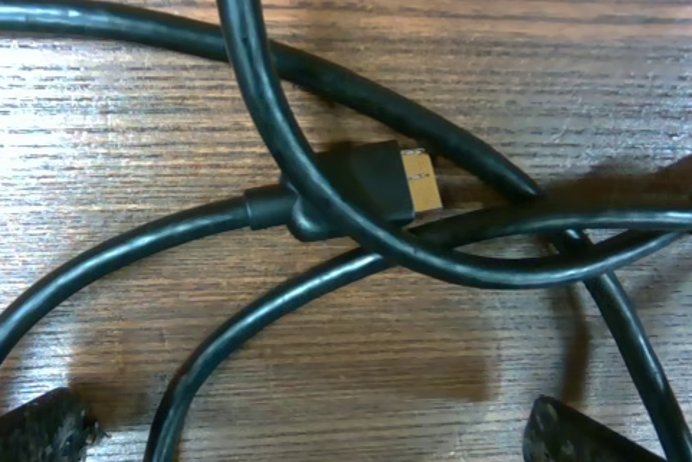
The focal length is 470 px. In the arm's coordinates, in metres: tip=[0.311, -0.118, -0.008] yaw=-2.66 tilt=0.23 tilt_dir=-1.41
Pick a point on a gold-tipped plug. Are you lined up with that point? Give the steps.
Gold-tipped plug: pixel (403, 179)
Spot straight below the gripper: (303, 399)
Error right in the picture ≈ 0.016 m
Error up in the picture ≈ 0.048 m
Picture right, in the arm's axes = (cos(yaw), sin(yaw)) = (cos(-2.66), sin(-2.66)) = (-0.886, -0.463)
Picture up, in the arm's axes = (-sin(yaw), cos(yaw)) = (0.463, -0.886)
Move = error right × picture right + error up × picture up = 0.016 × (-0.886, -0.463) + 0.048 × (0.463, -0.886) = (0.008, -0.050) m
Goal = tip + move = (0.311, -0.118) + (0.008, -0.050) = (0.319, -0.168) m
Distance to move = √(0.008² + (-0.050)²) = 0.051 m
Lined up (within 0.02 m)? 0.051 ≥ 0.02, so no
